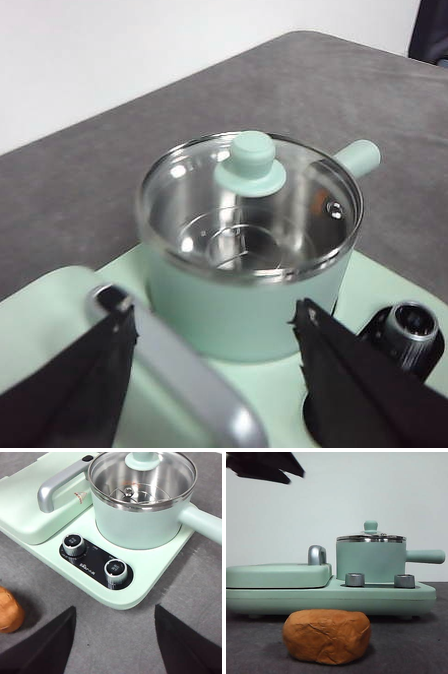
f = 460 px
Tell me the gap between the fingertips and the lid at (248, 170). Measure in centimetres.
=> Approximately 18.6 centimeters.
